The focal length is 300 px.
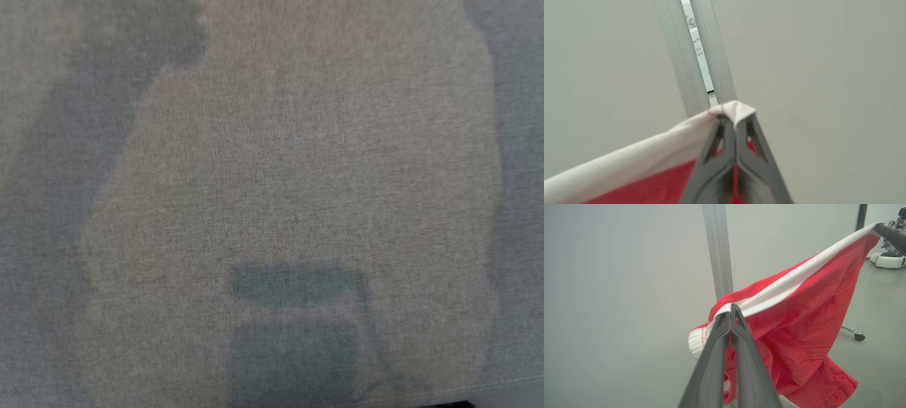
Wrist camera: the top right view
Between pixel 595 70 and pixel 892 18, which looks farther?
pixel 595 70

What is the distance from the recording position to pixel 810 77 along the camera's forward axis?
1.376ft

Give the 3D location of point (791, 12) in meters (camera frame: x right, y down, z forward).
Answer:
(0.094, -0.125, 0.411)

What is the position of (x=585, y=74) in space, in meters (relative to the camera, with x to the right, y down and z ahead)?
(-0.220, -0.043, 0.467)

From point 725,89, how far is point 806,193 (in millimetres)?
194

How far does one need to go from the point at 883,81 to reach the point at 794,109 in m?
0.126

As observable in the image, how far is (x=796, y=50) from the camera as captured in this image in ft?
1.372

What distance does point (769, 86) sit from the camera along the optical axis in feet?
1.412

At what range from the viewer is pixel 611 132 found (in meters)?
0.472

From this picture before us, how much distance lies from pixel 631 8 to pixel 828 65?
0.298 metres

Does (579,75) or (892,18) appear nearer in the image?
(892,18)

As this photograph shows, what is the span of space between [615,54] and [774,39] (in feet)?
0.795

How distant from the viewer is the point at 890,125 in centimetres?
40.9

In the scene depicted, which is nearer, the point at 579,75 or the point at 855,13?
the point at 855,13

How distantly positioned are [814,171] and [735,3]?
0.269 m

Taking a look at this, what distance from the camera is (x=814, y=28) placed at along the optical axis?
41.0 cm

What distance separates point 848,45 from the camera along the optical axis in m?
0.406

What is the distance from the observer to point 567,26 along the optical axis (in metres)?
0.456

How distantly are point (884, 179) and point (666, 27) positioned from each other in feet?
1.253

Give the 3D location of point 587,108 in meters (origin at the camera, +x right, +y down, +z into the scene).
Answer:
(-0.219, 0.010, 0.474)

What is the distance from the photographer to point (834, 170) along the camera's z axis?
42.9 cm
